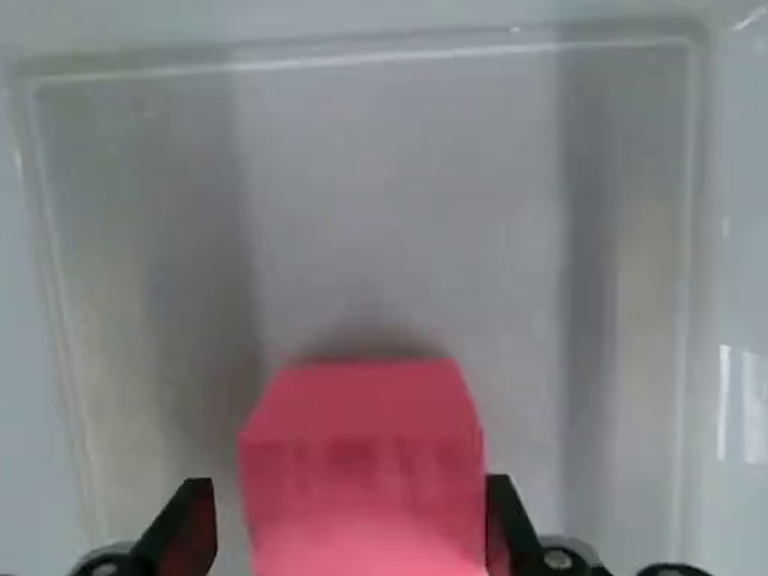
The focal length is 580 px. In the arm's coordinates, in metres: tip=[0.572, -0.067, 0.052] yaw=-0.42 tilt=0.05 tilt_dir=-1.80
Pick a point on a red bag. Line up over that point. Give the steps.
Red bag: at (360, 482)
Going straight down, the gripper lands at: (352, 491)
Gap right in the picture ≈ 0.003 m
Gap up in the picture ≈ 0.016 m
Picture right, in the arm's axes = (cos(yaw), sin(yaw)) = (cos(-0.42), sin(-0.42)) = (0.913, -0.408)
Picture up, in the arm's axes = (-sin(yaw), cos(yaw)) = (0.408, 0.913)
Move = gap right × picture right + gap up × picture up = 0.003 × (0.913, -0.408) + 0.016 × (0.408, 0.913) = (0.009, 0.013) m
Target = tip + move = (0.572, -0.067) + (0.009, 0.013) = (0.581, -0.054) m
Length of the move = √(0.009² + 0.013²) = 0.016 m
Lined up before the move (within 0.02 m)? 0.016 < 0.02, so yes
